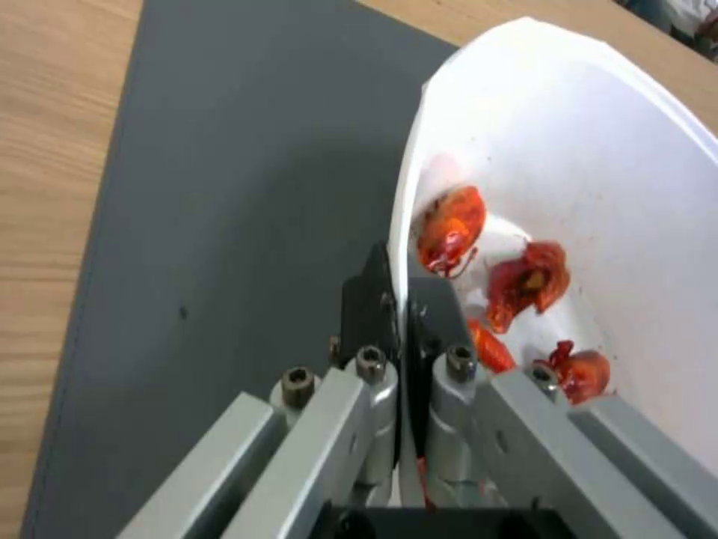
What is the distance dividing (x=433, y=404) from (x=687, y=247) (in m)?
0.194

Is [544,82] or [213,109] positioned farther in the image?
[213,109]

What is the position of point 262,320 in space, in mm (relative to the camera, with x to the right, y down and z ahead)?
(-47, 18, 182)

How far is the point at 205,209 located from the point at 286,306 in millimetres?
57

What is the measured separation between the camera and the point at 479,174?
0.705 ft

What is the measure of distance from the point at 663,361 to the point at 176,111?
0.974 ft

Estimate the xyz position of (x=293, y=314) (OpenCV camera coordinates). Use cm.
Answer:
(-3.3, 1.7, 19.0)

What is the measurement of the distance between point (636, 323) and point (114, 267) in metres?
0.283

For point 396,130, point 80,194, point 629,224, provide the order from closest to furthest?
1. point 80,194
2. point 629,224
3. point 396,130

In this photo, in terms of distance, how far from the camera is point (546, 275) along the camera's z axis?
0.218m

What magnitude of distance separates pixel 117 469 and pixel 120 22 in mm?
192

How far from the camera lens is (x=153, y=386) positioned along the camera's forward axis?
0.505ft

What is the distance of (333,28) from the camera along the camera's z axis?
0.293 metres

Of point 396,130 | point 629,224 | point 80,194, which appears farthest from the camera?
point 396,130

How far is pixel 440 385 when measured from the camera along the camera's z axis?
87mm

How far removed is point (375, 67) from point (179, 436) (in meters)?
0.243

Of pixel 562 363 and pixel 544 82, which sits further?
pixel 562 363

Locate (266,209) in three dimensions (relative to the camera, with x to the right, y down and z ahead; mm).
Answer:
(-51, -27, 206)

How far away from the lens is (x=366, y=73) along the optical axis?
28.6cm

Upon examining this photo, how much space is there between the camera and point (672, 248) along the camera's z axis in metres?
0.200

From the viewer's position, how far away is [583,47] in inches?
6.80

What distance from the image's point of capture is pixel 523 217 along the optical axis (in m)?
0.230

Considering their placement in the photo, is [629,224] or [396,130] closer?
[629,224]
